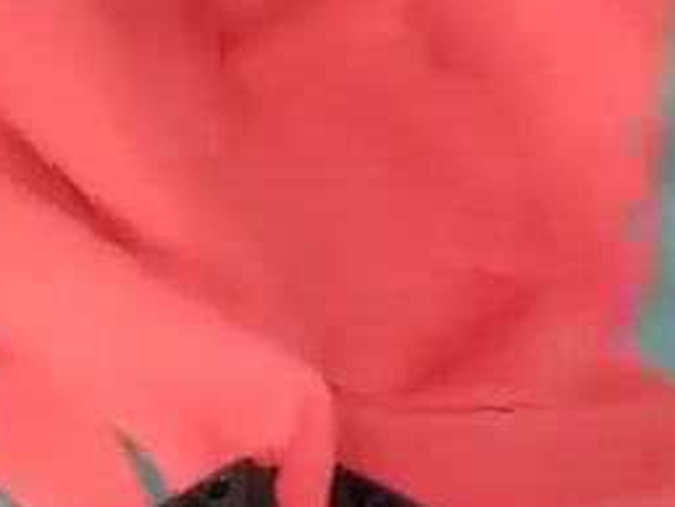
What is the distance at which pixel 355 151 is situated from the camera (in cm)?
21.4

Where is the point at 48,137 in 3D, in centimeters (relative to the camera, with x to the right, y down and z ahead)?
(-4.6, -1.9, 19.5)

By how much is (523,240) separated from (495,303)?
1.2 centimetres

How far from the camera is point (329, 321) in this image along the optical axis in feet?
0.688

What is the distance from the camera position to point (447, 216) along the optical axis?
0.214 m

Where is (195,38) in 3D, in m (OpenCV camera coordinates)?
(-0.025, -0.037, 0.211)

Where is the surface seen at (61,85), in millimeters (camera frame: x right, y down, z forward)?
(-44, -27, 194)

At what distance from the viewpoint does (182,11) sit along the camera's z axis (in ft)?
0.690

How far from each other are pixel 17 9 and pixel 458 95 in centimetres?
7.5

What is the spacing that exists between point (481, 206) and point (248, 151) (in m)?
0.043

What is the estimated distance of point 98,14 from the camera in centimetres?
20.1

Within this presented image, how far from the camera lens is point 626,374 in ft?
0.743

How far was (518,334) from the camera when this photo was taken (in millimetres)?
214

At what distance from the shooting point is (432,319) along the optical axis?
0.697 feet

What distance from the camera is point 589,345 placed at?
0.216 metres

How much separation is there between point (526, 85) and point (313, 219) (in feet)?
0.145

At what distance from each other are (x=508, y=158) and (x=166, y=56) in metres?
0.062
